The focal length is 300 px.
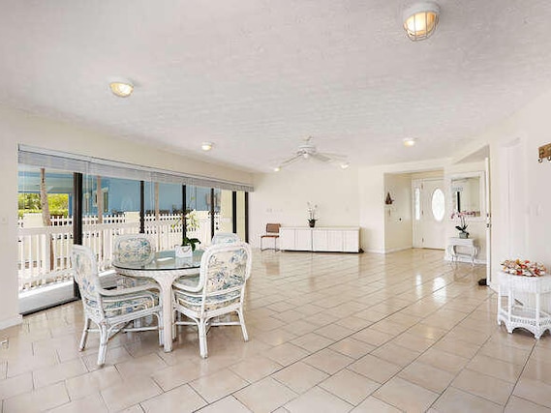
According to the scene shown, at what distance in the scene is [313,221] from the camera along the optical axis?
8.22m

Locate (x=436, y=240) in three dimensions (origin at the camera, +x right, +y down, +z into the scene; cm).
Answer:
(445, 94, 820)

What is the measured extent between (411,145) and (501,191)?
1.70 metres

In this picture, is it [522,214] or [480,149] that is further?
[480,149]

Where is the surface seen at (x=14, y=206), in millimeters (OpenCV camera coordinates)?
(-2918, 0, 3527)

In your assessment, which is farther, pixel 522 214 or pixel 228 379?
pixel 522 214

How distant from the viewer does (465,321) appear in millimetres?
3098

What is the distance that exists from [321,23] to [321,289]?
3551 mm

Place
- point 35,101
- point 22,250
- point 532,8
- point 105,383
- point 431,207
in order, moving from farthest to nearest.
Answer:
point 431,207
point 22,250
point 35,101
point 105,383
point 532,8

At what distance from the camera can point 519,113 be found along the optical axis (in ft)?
11.1

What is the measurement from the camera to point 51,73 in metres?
2.59

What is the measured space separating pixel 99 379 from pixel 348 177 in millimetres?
7097

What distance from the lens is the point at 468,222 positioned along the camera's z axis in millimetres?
6228

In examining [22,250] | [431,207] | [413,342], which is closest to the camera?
[413,342]

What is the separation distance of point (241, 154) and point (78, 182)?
2.74 metres

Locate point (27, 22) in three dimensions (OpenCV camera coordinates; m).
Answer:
(-1.49, -1.11, 1.90)

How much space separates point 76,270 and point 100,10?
1.99 meters

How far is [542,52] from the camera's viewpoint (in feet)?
7.08

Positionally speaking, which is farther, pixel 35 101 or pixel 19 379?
pixel 35 101

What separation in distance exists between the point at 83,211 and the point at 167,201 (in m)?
1.72

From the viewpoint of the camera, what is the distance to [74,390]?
2.08m

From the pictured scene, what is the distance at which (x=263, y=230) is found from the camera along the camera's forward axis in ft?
30.1

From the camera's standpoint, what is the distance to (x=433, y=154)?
6093 millimetres
